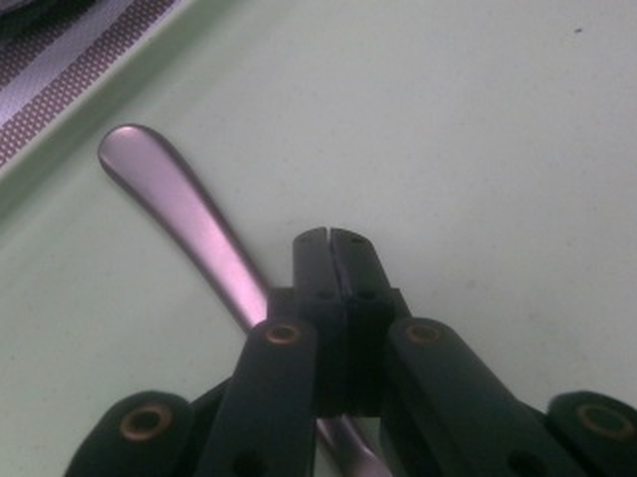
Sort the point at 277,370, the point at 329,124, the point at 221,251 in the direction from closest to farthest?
1. the point at 277,370
2. the point at 221,251
3. the point at 329,124

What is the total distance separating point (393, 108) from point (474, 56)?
32 millimetres

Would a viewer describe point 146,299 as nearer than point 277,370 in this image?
No

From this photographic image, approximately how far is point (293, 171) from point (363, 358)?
0.063m

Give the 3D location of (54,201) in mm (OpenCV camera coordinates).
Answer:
(-75, -11, 117)

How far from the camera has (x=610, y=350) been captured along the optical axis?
11.6cm

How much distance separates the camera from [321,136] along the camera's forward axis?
0.127 metres

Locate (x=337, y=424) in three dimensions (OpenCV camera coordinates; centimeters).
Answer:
(0.4, 3.8, 8.9)

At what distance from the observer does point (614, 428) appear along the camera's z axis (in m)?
0.056

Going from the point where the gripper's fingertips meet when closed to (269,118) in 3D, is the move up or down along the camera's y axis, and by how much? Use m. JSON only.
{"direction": "up", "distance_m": 0.043}

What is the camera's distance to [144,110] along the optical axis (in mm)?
126

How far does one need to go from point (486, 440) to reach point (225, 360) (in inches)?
2.90

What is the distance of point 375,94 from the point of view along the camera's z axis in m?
0.132

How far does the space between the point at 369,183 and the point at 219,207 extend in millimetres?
43

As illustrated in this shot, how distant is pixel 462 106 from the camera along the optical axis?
13.2 cm

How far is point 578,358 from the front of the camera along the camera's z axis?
0.378ft

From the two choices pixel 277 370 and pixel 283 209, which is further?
pixel 283 209

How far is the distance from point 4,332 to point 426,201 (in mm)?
120

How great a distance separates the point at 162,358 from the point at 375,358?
0.060m

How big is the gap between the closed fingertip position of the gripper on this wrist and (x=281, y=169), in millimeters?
31

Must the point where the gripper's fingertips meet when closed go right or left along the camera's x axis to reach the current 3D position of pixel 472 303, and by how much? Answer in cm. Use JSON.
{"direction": "right", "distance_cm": 3.9}

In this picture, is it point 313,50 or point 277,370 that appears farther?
point 313,50

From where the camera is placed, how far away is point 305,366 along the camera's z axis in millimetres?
63

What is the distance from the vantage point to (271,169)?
0.407 ft

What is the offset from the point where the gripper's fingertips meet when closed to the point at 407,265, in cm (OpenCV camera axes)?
(2.3, 0.0, 0.5)

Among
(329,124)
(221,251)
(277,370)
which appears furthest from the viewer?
(329,124)

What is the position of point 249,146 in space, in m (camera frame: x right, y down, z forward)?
(-0.020, -0.027, 0.125)
